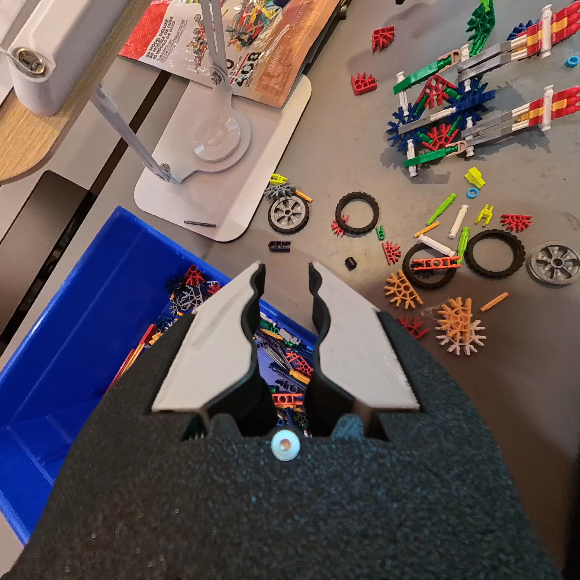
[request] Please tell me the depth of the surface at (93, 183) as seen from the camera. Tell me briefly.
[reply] Estimated at 334 mm.
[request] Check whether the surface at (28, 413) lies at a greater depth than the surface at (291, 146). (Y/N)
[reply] N
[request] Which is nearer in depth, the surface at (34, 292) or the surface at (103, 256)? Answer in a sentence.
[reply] The surface at (103, 256) is nearer the lens.
